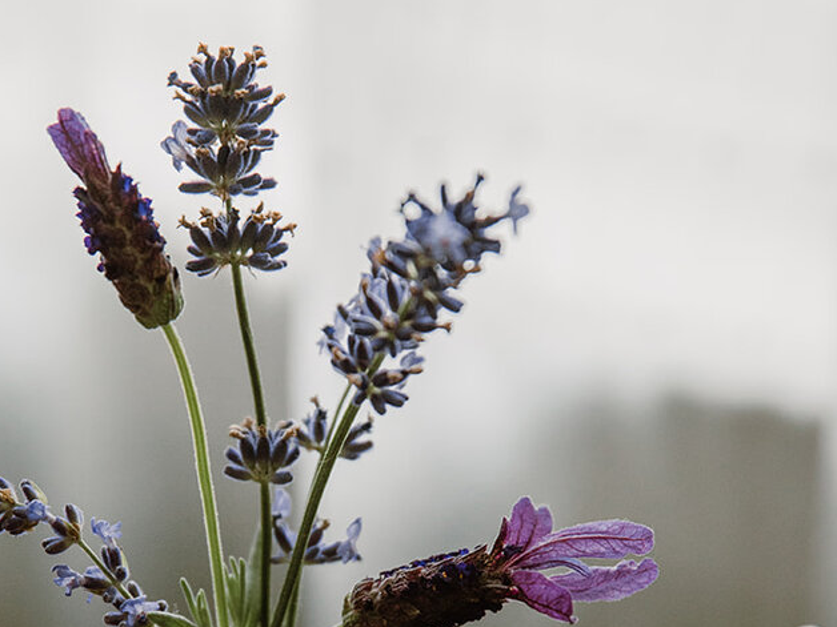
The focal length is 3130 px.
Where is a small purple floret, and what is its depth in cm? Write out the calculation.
Location: (569, 558)
Edge pixels: (491, 555), (657, 566)
Apparent size = √((657 - 491)² + (566 - 555)²) = 166 px
Real size ≈ 2.5 cm
Depth = focal length × real size / apparent size = 3130 × 2.5 / 166 = 47.1 cm
